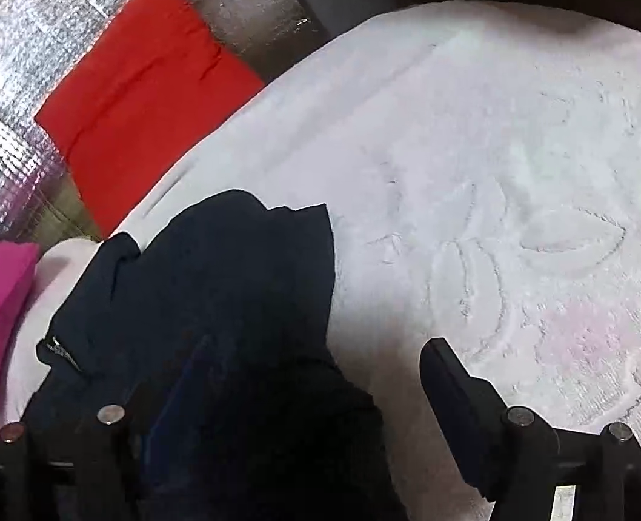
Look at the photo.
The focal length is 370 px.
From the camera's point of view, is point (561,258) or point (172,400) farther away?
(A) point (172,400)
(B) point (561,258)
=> B
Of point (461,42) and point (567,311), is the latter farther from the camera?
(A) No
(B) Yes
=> A
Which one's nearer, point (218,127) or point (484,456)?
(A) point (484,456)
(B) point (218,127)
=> A
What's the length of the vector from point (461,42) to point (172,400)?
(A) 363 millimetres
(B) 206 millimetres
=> A
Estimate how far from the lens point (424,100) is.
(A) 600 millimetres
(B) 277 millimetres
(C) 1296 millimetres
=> B
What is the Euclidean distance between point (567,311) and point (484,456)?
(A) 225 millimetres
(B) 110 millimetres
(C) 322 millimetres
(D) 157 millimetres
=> B
